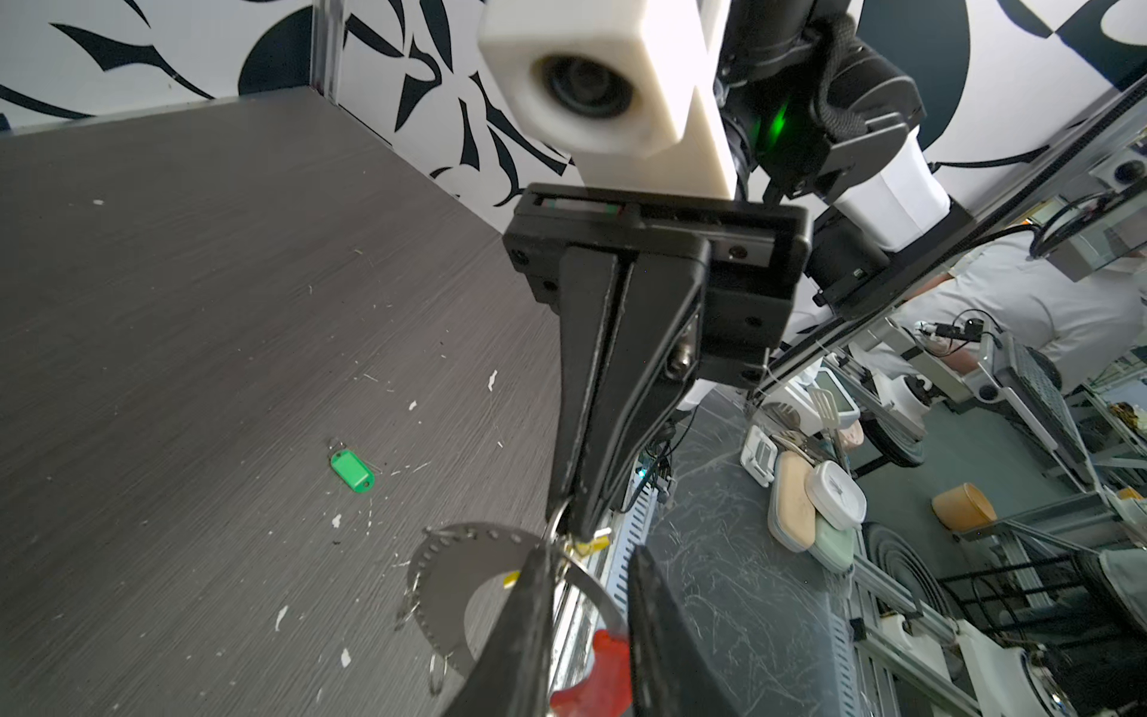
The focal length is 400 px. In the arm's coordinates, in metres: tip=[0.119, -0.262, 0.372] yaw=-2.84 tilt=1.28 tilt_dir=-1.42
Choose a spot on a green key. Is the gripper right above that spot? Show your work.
Green key: at (348, 464)
Spot straight below the gripper: (376, 710)
Error right in the picture ≈ -0.088 m
Error up in the picture ≈ 0.176 m
Picture right, in the arm's axes = (cos(yaw), sin(yaw)) = (cos(-2.84), sin(-2.84)) = (-0.955, -0.297)
Picture up, in the arm's axes = (-sin(yaw), cos(yaw)) = (0.297, -0.955)
Move = error right × picture right + error up × picture up = -0.088 × (-0.955, -0.297) + 0.176 × (0.297, -0.955) = (0.136, -0.142) m
Target = tip + move = (0.119, -0.262) + (0.136, -0.142) = (0.255, -0.404) m
Distance to move = √(0.136² + (-0.142)²) = 0.197 m
Lined up (within 0.02 m)? 0.197 ≥ 0.02, so no
